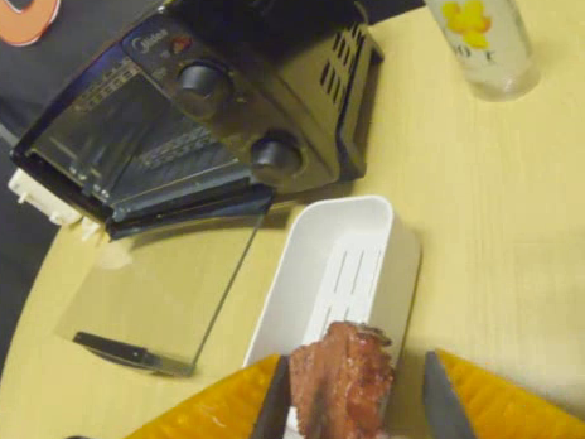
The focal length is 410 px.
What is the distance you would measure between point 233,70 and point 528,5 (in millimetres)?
326

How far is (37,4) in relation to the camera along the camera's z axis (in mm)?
600

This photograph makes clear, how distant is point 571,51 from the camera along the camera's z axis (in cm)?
24.3

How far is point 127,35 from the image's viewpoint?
19.0 centimetres

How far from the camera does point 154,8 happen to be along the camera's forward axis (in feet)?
0.580

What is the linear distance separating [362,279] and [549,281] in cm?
11.6

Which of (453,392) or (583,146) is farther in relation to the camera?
(583,146)

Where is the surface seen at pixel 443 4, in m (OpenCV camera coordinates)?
(0.091, -0.154, 0.208)

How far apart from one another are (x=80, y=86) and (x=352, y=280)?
0.249 meters

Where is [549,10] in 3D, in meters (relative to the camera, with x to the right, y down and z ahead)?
(0.241, -0.229, 0.283)

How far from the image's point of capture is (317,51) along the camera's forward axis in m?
0.272

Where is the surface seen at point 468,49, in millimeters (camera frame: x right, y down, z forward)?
(117, -132, 235)

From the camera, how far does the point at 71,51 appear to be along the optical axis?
700 millimetres

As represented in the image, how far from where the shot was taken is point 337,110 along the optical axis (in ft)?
0.918

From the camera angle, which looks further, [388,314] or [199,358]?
[199,358]

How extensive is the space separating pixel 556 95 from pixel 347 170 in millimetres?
171

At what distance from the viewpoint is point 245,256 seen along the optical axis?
34.4 centimetres

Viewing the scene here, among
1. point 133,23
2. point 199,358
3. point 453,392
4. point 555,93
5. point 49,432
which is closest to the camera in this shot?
point 453,392

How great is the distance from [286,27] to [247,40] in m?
0.052

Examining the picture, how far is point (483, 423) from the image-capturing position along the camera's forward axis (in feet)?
0.298

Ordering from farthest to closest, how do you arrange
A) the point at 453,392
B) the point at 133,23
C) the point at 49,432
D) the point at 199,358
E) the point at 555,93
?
the point at 49,432, the point at 199,358, the point at 555,93, the point at 133,23, the point at 453,392

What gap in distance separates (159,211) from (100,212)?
98mm
